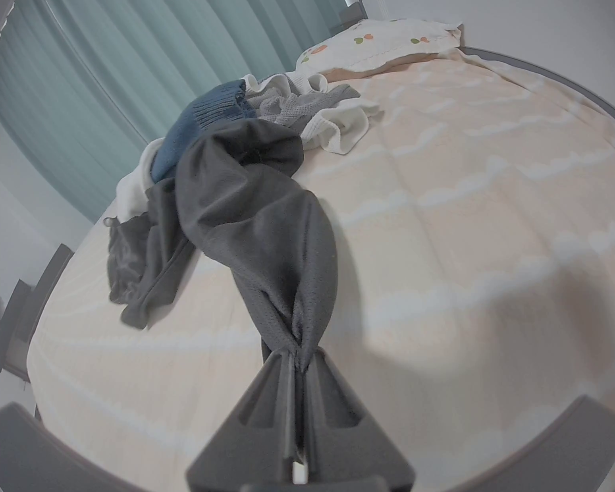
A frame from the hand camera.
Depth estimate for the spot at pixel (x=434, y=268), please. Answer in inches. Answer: ~4.2 in
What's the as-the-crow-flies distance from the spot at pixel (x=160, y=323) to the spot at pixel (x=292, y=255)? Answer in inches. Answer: ~6.3 in
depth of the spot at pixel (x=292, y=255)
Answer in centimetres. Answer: ~12.4 cm
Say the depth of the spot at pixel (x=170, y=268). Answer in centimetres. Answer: ~18.3 cm
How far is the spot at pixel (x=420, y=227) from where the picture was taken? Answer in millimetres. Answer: ~125 mm
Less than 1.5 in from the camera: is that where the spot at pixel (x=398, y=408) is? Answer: No
